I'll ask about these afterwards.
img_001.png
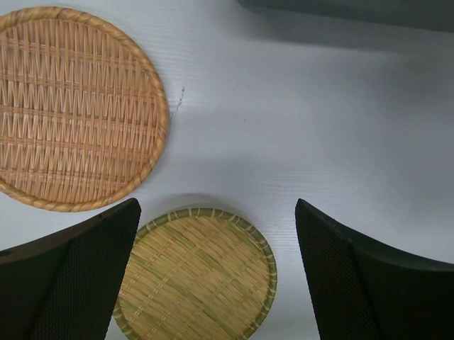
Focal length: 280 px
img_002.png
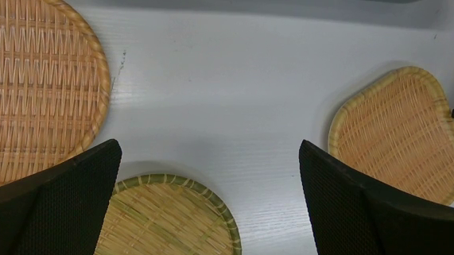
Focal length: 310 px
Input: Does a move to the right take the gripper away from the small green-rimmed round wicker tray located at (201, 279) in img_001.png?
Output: yep
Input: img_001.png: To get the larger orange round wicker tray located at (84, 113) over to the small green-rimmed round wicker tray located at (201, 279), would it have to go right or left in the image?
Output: right
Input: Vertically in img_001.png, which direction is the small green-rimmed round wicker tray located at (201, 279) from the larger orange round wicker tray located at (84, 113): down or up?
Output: down
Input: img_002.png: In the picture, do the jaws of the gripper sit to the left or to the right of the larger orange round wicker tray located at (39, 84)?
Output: right
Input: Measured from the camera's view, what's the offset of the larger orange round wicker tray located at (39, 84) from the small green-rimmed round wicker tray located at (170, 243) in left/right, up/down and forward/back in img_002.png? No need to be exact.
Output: 108 mm left, 154 mm up and 38 mm back
